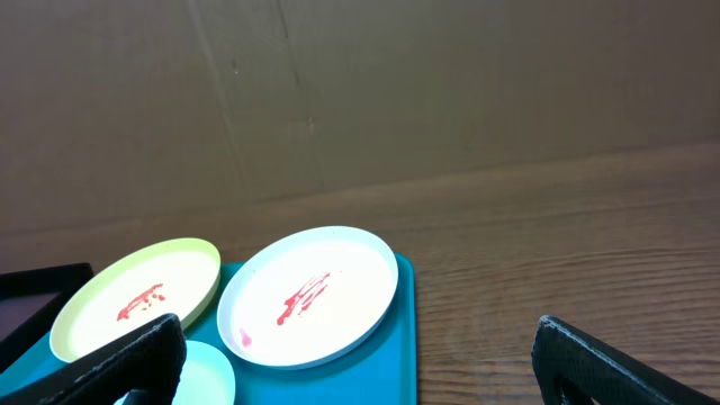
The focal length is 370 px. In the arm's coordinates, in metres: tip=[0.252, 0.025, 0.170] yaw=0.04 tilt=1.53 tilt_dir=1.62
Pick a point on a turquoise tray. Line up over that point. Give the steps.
Turquoise tray: pixel (371, 377)
Spot straight below the gripper: below the picture
Offset right in the picture ≈ -0.025 m
Offset up in the picture ≈ 0.126 m
Picture right, in the arm's axes = (cos(yaw), sin(yaw)) = (cos(0.04), sin(0.04)) = (0.999, 0.040)
Picture up, in the arm's axes = (-sin(yaw), cos(yaw)) = (-0.040, 0.999)
Move = offset right * picture right + offset up * picture up = -0.025 * (0.999, 0.040) + 0.126 * (-0.040, 0.999) = (-0.030, 0.125) m
Target = tip + move = (0.252, 0.025) + (-0.030, 0.125) = (0.222, 0.150) m
Length of the move = sqrt((-0.030)^2 + 0.125^2) = 0.129 m
Lined up already (within 0.02 m)? 0.129 >= 0.02, so no
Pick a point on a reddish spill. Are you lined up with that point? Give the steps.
Reddish spill: pixel (313, 287)
Spot straight below the gripper: below the picture
Offset right in the picture ≈ -0.083 m
Offset up in the picture ≈ 0.235 m
Picture right, in the arm's axes = (cos(yaw), sin(yaw)) = (cos(0.04), sin(0.04)) = (0.999, 0.040)
Picture up, in the arm's axes = (-sin(yaw), cos(yaw)) = (-0.040, 0.999)
Move = offset right * picture right + offset up * picture up = -0.083 * (0.999, 0.040) + 0.235 * (-0.040, 0.999) = (-0.092, 0.231) m
Target = tip + move = (0.252, 0.025) + (-0.092, 0.231) = (0.160, 0.256) m
Length of the move = sqrt((-0.092)^2 + 0.231^2) = 0.249 m
Lined up (within 0.02 m)? 0.249 >= 0.02, so no
